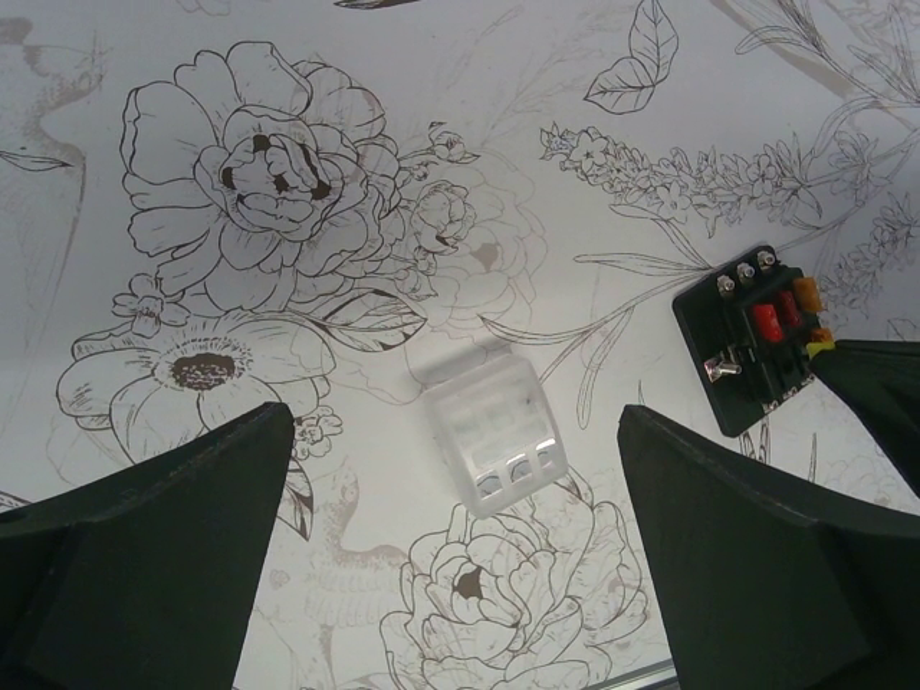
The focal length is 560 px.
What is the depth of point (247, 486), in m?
0.12
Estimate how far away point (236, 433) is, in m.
0.12
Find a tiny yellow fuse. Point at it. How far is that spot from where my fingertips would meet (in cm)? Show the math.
Where the fingertips would meet: at (437, 414), depth ≈ 15.0 cm
Tiny yellow fuse: at (802, 286), depth ≈ 28.4 cm
Ahead = object depth - fingertip depth = 28.4 - 15.0 = 13.4 cm
Right of the fingertips ≈ 18.0 cm
Down from the fingertips ≈ -4.9 cm
Total distance = sqrt(ahead^2 + right^2 + down^2) = sqrt(13.4^2 + 18.0^2 + (-4.9)^2) = 23.0 cm
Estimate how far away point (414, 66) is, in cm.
23.8
